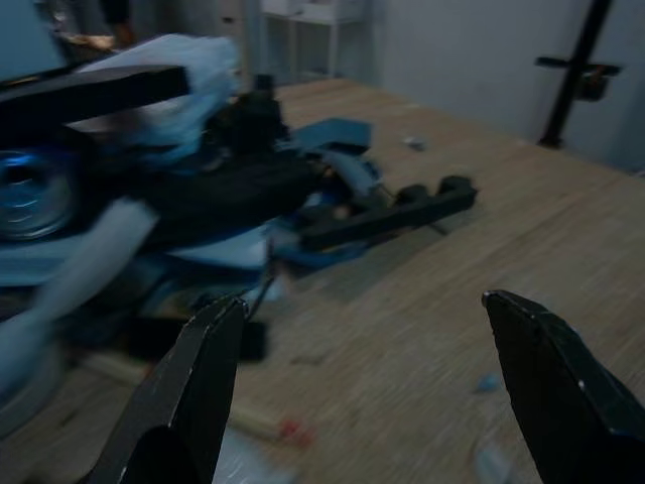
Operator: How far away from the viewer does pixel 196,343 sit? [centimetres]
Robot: 8.0 centimetres.
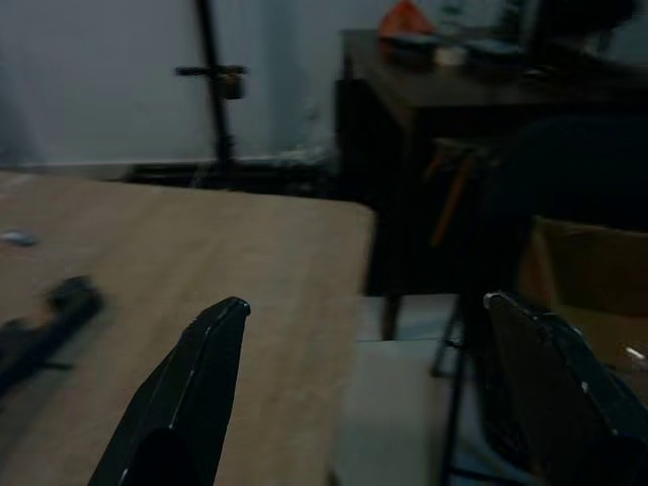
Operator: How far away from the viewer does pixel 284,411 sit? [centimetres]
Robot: 30.2 centimetres.
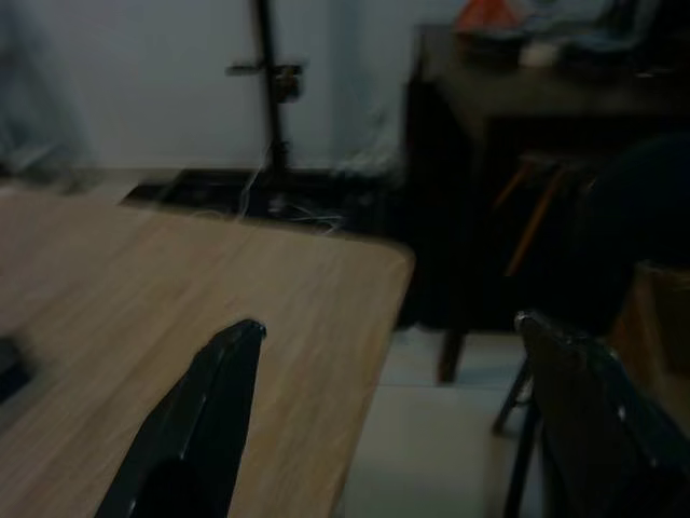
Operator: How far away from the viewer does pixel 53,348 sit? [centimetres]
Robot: 33.5 centimetres.
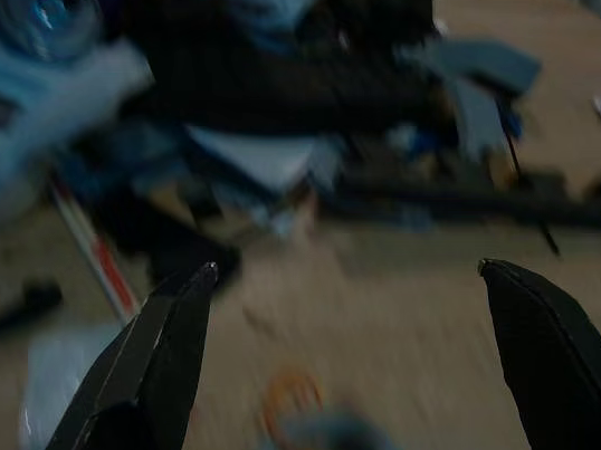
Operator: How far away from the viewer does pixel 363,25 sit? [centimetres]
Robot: 36.3 centimetres.
